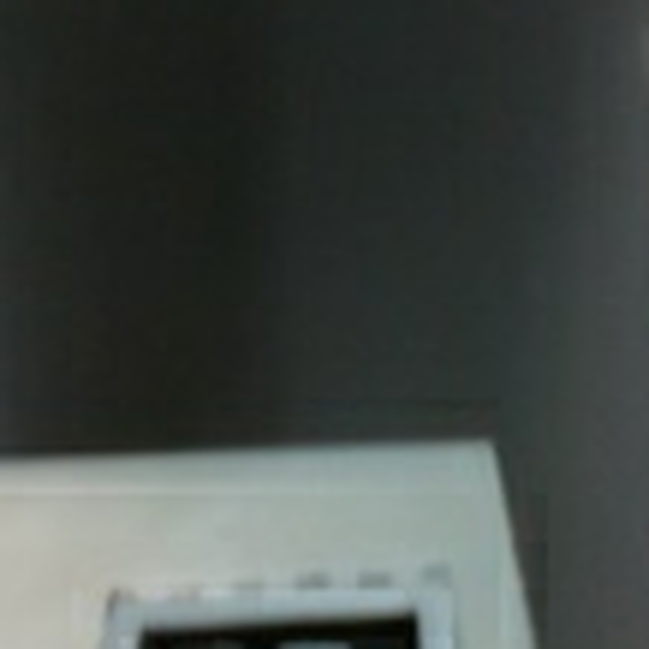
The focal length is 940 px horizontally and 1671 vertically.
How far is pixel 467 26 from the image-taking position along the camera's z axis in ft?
0.399

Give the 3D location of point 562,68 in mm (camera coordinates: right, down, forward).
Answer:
(31, -19, 123)

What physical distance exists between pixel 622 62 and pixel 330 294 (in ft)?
0.139

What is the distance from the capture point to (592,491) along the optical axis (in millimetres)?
135

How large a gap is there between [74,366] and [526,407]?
63 millimetres

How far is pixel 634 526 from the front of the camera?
136 mm

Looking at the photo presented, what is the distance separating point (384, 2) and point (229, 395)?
0.037 meters

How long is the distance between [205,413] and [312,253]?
0.020 meters

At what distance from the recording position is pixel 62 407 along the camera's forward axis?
0.132 m

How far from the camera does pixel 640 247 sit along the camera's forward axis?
12.7cm

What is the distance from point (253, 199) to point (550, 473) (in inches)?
1.89

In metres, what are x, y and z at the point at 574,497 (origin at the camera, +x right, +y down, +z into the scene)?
(0.036, 0.014, 0.135)

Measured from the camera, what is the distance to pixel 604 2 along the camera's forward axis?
12.1 centimetres

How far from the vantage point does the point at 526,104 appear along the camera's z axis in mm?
124

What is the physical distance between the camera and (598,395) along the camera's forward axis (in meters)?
0.132

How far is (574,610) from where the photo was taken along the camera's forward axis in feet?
0.454

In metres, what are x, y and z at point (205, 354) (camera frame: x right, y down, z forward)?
(-0.016, 0.002, 0.130)
